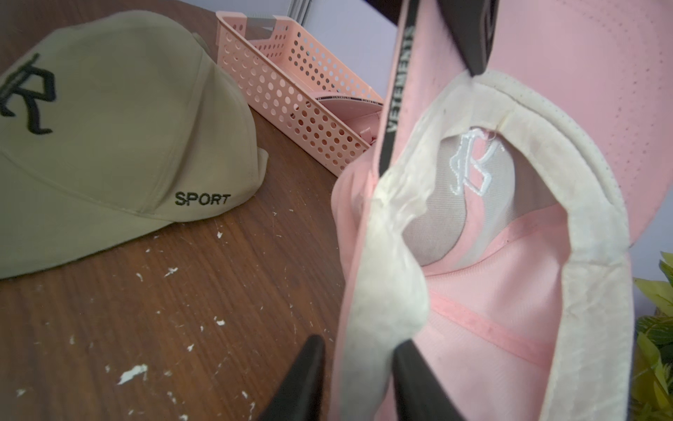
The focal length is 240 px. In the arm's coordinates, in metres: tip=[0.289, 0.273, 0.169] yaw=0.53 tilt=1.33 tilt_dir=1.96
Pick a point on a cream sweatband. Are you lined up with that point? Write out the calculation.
Cream sweatband: pixel (590, 255)
Going straight down, the gripper lands at: (349, 346)
Error right in the image ≈ 0.127 m
Error up in the image ≈ 0.052 m
Image right, in the arm's axes = (cos(yaw), sin(yaw)) = (cos(0.53), sin(0.53)) = (0.863, 0.506)
Image up, in the arm's axes = (-sin(yaw), cos(yaw)) = (-0.506, 0.863)
Move = error right × image right + error up × image up = 0.127 × (0.863, 0.506) + 0.052 × (-0.506, 0.863) = (0.083, 0.109) m
Target = tip + move = (0.289, 0.273) + (0.083, 0.109) = (0.372, 0.382) m
Distance to move = √(0.083² + 0.109²) = 0.137 m
Lined up (within 0.02 m)? 0.137 ≥ 0.02, so no
